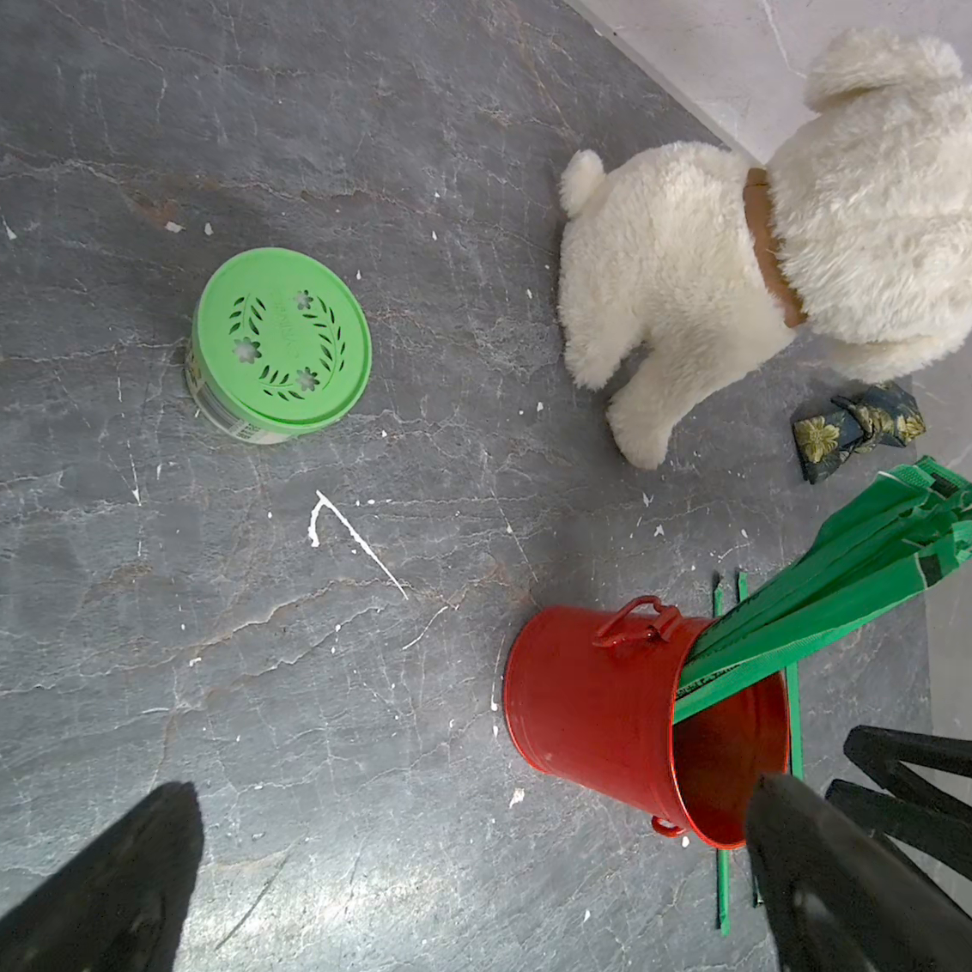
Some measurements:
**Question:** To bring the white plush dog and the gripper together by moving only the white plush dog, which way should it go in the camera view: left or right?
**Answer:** left

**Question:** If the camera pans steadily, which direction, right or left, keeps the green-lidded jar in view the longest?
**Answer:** left

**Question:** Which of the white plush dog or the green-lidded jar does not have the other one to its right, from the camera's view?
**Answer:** the white plush dog

